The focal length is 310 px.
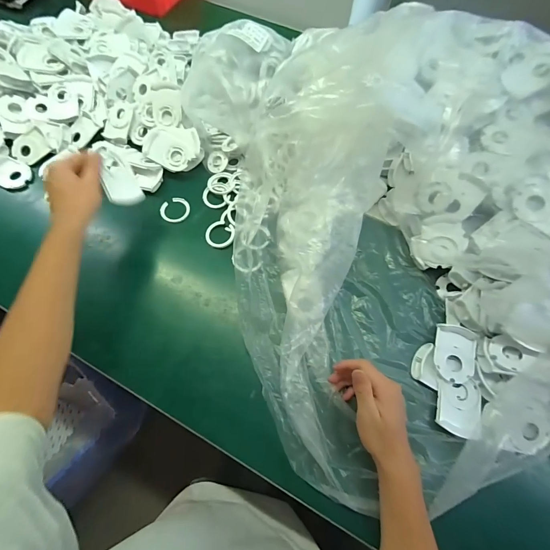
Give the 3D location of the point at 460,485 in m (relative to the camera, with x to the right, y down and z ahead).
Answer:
(0.230, 0.261, 0.389)

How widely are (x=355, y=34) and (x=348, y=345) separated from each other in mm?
494

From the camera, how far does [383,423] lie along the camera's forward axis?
365 millimetres

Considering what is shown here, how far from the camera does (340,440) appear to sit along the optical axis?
418 millimetres

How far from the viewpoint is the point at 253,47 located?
58.5cm

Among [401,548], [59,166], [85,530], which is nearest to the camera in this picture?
[401,548]

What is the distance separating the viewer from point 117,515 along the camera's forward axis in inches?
36.41

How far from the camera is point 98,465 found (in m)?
0.940

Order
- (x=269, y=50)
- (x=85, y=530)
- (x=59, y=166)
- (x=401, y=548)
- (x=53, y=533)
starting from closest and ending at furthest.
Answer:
1. (x=53, y=533)
2. (x=401, y=548)
3. (x=59, y=166)
4. (x=269, y=50)
5. (x=85, y=530)

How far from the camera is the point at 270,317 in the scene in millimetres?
485

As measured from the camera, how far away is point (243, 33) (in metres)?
0.589

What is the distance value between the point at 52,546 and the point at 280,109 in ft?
1.793

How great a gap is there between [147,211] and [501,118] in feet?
2.096

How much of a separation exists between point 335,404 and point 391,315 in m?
0.165

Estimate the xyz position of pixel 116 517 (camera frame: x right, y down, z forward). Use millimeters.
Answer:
(-466, 710, 922)

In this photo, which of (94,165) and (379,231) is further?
(379,231)

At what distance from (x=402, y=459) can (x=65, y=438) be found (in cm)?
120.4

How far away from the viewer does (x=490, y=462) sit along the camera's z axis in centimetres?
40.0

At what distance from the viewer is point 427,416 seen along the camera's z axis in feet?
1.438

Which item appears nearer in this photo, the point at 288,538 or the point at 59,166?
the point at 59,166

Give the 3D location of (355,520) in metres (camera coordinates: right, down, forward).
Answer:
(0.098, 0.297, 0.381)

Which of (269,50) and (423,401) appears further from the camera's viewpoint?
(269,50)

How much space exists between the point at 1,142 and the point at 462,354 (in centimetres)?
92.6
